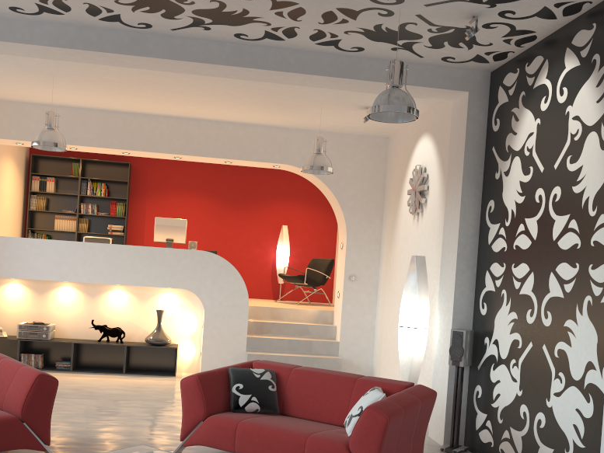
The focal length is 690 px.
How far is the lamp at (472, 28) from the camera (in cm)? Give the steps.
Edge pixels: (477, 16), (465, 40)
True span ≈ 19.4 cm
Apparent span = √((477 - 465)² + (40 - 16)²) = 27 px
Distance from the camera = focal length × true span / apparent span = 690 × 19.4 / 27 = 495.8 cm
